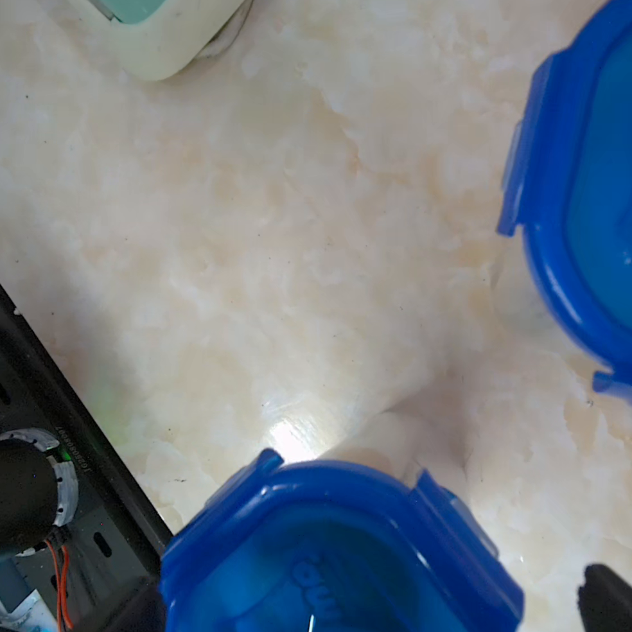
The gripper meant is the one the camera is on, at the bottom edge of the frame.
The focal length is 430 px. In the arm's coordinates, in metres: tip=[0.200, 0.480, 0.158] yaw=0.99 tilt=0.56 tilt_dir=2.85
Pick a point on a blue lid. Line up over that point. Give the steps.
Blue lid: at (337, 619)
Going straight down, the gripper lands at: (373, 596)
Error right in the picture: about -0.006 m
Error up in the picture: about -0.003 m
Picture right, in the arm's axes = (cos(yaw), sin(yaw)) = (cos(0.99), sin(0.99)) = (0.549, 0.836)
Picture up, in the arm's axes = (-sin(yaw), cos(yaw)) = (-0.836, 0.549)
Move = error right * picture right + error up * picture up = -0.006 * (0.549, 0.836) + (-0.003) * (-0.836, 0.549) = (-0.001, -0.007) m
Goal = tip + move = (0.200, 0.480) + (-0.001, -0.007) = (0.199, 0.473) m
Distance to move = sqrt((-0.001)^2 + (-0.007)^2) = 0.007 m
Lined up already (within 0.02 m)? 0.007 < 0.02, so yes
